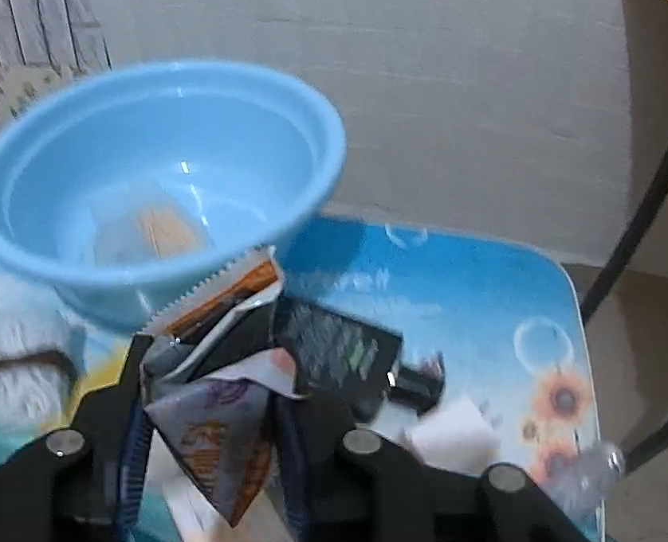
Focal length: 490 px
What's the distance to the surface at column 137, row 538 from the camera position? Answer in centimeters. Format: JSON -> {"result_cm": 21.2}
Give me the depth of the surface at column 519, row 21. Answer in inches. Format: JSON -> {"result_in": 26.3}
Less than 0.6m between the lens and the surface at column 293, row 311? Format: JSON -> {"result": true}
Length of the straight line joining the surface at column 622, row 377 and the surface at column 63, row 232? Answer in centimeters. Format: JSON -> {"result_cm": 108.8}
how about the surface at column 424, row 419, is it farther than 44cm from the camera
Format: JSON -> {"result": false}
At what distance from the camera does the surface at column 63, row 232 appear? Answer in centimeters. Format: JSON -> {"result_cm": 33.7}
